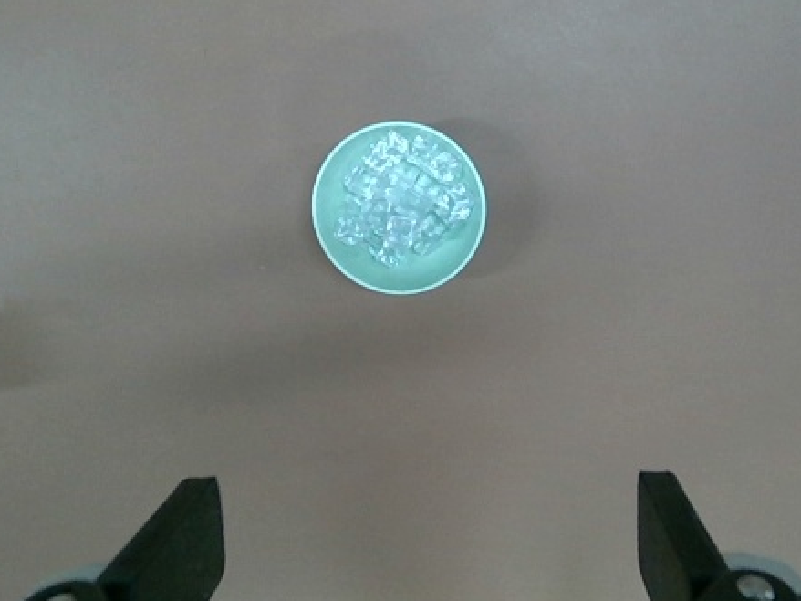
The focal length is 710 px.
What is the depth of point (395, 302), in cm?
60.9
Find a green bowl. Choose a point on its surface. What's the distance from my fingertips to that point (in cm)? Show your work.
Where the fingertips would meet: pixel (430, 486), depth ≈ 16.4 cm
Green bowl: pixel (422, 273), depth ≈ 56.5 cm
Ahead = object depth − fingertip depth = 56.5 − 16.4 = 40.1 cm
Right of the fingertips ≈ -3.3 cm
Down from the fingertips ≈ -2.5 cm
Straight-line distance = √(ahead² + right² + down²) = √(40.1² + (-3.3)² + (-2.5)²) = 40.3 cm
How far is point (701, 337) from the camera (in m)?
0.61
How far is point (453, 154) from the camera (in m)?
0.55
